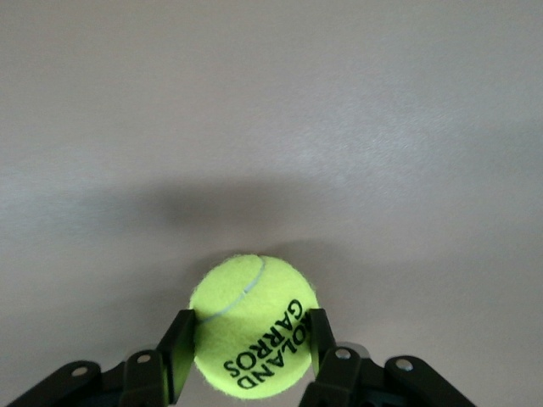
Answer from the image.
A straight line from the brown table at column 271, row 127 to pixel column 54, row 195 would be 14.0 cm long.
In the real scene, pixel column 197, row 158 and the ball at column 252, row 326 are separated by 10.6 cm, point to point.
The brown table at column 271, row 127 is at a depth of 19.5 cm.
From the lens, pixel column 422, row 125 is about 19.2 cm away.
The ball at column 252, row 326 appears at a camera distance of 13.7 cm.
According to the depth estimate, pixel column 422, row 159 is 19.4 cm from the camera.
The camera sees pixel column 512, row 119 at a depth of 19.1 cm.
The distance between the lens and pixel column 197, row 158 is 19.7 cm.
